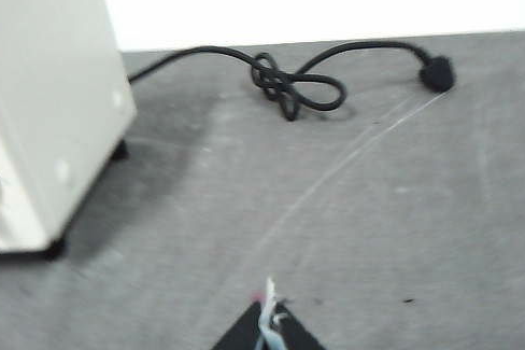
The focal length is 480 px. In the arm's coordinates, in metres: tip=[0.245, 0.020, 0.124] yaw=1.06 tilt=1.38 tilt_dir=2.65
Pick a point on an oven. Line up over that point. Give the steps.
Oven: pixel (14, 91)
Where the gripper would land: below the picture
Gap right in the picture ≈ -0.143 m
Gap up in the picture ≈ 0.173 m
Picture right, in the arm's axes = (cos(yaw), sin(yaw)) = (cos(1.06), sin(1.06)) = (0.489, 0.872)
Picture up, in the arm's axes = (-sin(yaw), cos(yaw)) = (-0.872, 0.489)
Move = gap right × picture right + gap up × picture up = -0.143 × (0.489, 0.872) + 0.173 × (-0.872, 0.489) = (-0.221, -0.040) m
Target = tip + move = (0.245, 0.020) + (-0.221, -0.040) = (0.024, -0.020) m
Length of the move = √((-0.221)² + (-0.040)²) = 0.225 m
Already lined up (within 0.02 m)? 0.225 ≥ 0.02, so no
